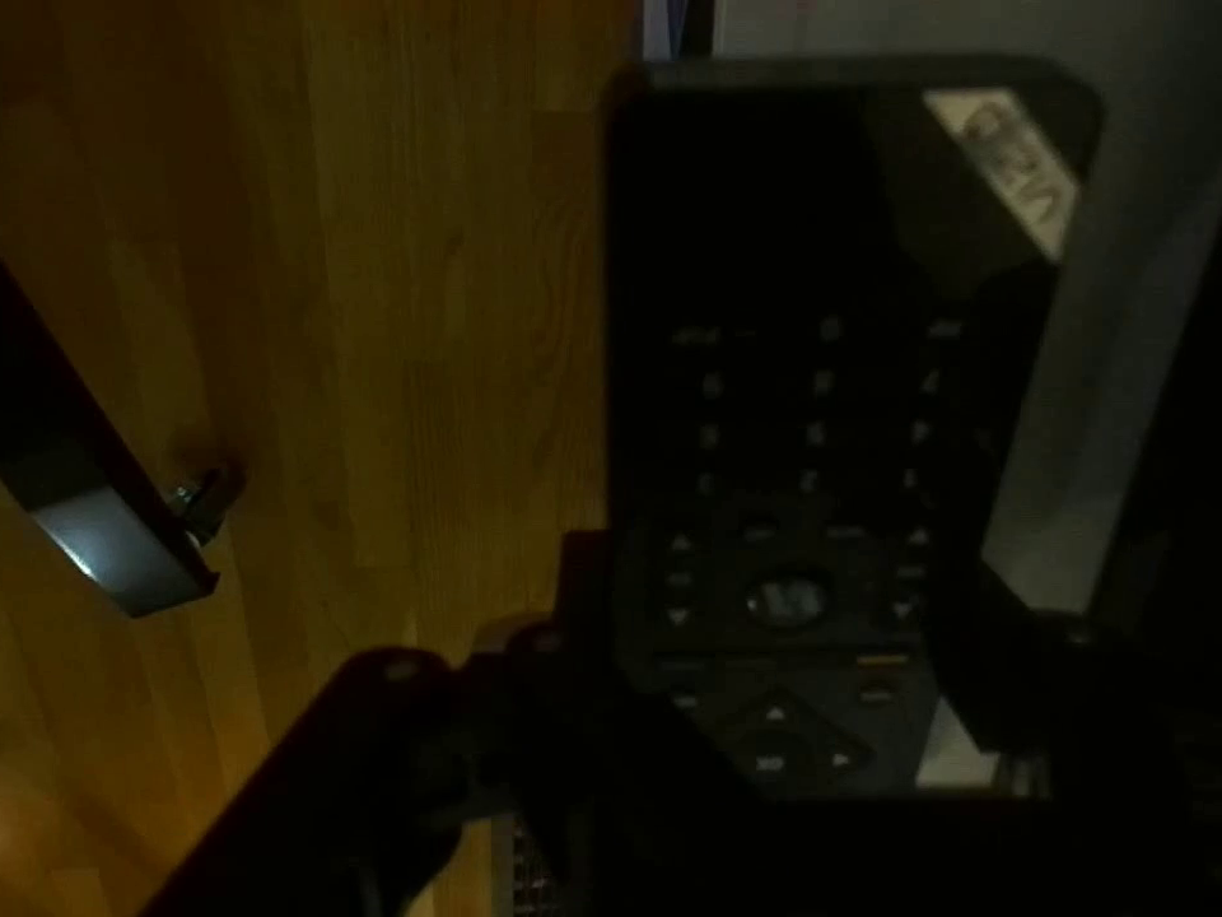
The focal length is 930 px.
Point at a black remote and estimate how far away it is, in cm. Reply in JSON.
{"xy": [833, 278], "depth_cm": 12.3}
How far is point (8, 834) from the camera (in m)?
1.065
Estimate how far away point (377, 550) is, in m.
0.899
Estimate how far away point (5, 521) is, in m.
0.862
